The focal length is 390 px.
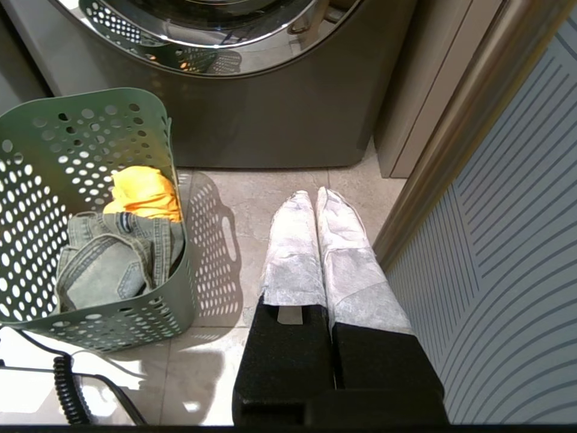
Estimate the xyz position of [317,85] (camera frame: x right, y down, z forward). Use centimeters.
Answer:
(5.3, -24.7, 72.8)

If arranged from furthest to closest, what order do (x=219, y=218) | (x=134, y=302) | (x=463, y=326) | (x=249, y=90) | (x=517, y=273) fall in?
(x=219, y=218), (x=249, y=90), (x=134, y=302), (x=463, y=326), (x=517, y=273)

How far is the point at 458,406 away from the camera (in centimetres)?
39.2

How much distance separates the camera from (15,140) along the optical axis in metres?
0.625

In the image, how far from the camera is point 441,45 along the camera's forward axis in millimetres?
651

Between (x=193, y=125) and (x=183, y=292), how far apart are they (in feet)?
1.271

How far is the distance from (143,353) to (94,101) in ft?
1.520

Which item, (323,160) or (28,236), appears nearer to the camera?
(28,236)

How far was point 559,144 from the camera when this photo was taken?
26.9cm

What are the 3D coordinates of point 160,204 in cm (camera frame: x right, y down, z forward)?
(-25.2, -2.4, 75.9)

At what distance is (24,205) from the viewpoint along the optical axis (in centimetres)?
63.3

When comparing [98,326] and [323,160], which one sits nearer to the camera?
[98,326]

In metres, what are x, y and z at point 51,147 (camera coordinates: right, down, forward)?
(-0.429, -0.126, 0.688)

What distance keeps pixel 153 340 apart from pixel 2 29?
0.618m

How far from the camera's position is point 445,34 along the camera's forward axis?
63.6cm

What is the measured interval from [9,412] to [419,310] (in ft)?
2.218

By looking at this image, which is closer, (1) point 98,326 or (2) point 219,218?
(1) point 98,326

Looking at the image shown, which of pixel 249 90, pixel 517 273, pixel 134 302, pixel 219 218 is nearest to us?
pixel 517 273

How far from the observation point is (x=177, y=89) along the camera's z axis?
72.8cm

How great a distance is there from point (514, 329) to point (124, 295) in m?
0.582

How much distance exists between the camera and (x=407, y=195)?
47.2 cm

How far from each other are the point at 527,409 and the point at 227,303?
0.577 m

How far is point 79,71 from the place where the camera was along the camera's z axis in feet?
2.316
